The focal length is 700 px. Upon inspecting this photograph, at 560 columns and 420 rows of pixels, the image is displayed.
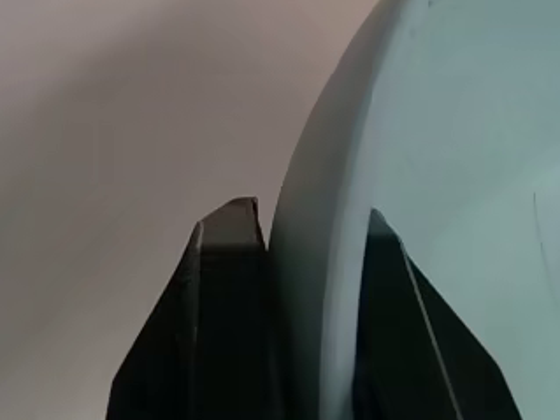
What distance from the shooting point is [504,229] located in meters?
0.13

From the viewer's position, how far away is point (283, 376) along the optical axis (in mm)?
71

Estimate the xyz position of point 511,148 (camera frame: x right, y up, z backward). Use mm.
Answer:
(43, 11, -129)

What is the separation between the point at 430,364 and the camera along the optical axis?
6.4cm

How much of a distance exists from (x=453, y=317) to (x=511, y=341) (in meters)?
0.07

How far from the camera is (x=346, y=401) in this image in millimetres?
63

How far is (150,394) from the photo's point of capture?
63mm

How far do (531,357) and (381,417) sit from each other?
0.09 m

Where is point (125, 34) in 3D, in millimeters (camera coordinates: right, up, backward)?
(-48, 55, -211)

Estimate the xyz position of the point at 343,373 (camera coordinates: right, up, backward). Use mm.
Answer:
(6, -14, -63)

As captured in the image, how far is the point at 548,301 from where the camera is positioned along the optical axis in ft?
0.45

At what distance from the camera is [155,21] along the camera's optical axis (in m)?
0.21

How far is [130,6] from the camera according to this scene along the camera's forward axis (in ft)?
0.70

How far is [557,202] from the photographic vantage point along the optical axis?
5.38 inches
